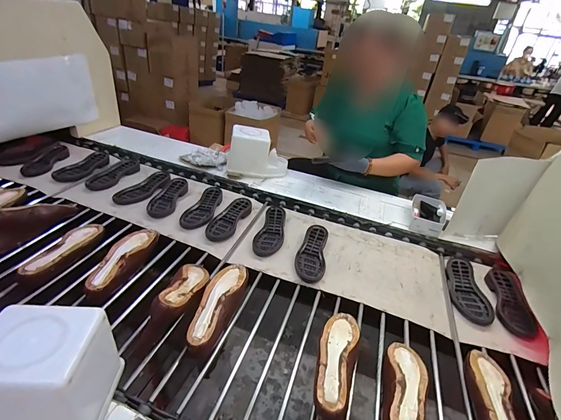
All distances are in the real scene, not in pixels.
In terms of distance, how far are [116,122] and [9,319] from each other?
1.500 m

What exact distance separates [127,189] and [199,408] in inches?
31.53

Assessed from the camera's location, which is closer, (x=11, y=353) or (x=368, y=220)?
(x=11, y=353)

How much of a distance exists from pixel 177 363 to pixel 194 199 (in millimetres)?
642

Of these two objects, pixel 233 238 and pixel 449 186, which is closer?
pixel 233 238

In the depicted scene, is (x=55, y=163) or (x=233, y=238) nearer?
(x=233, y=238)

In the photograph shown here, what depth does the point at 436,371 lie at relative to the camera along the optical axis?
70.2 centimetres

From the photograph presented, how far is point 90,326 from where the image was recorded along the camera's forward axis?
470 mm

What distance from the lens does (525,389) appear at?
66.3 centimetres

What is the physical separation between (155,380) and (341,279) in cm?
52.1

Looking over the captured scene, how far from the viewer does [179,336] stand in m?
0.711

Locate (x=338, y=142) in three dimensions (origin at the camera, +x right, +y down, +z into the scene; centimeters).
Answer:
(26.5, -31.2, 143.3)

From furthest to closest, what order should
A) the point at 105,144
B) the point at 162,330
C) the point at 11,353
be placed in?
the point at 105,144 → the point at 162,330 → the point at 11,353

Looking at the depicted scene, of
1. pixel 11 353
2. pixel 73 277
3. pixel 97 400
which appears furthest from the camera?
pixel 73 277

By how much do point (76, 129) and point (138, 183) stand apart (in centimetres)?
63.6

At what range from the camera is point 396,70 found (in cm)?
128.8

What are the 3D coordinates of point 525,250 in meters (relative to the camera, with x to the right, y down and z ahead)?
(0.706, 0.118, 0.901)

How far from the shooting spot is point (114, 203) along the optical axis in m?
1.111

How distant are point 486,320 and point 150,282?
88.1 cm

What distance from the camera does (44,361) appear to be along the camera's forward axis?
41.9cm

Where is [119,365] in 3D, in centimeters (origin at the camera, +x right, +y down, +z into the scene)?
(-28.9, 27.9, 56.0)

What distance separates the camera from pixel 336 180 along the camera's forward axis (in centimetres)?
143.1

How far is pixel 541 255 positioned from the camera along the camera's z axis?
0.832 m
